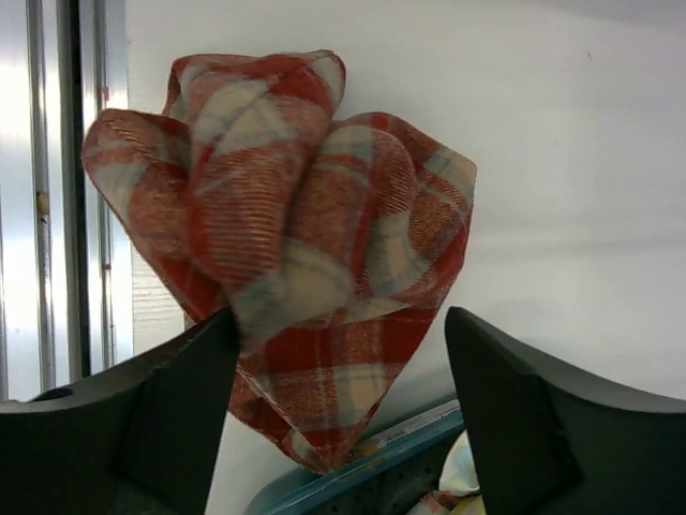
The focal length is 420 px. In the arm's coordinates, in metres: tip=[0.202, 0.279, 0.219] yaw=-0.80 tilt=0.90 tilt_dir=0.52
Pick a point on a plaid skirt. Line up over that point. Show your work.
Plaid skirt: at (311, 247)
Spot straight below the gripper: (272, 284)
Gap right in the image ≈ -0.010 m (as if seen from straight overhead; perspective puts the point's pixel right of the landing spot)
Gap up in the image ≈ 0.025 m
Image right, in the arm's axes = (cos(yaw), sin(yaw)) = (cos(-0.80), sin(-0.80)) = (0.697, -0.717)
Image up, in the arm's axes = (-sin(yaw), cos(yaw)) = (0.717, 0.697)
Move = gap right × image right + gap up × image up = -0.010 × (0.697, -0.717) + 0.025 × (0.717, 0.697) = (0.011, 0.025) m
Goal = tip + move = (0.202, 0.279) + (0.011, 0.025) = (0.213, 0.304) m
Length of the move = √(0.011² + 0.025²) = 0.027 m
Lined up already (within 0.02 m)? 0.027 ≥ 0.02, so no
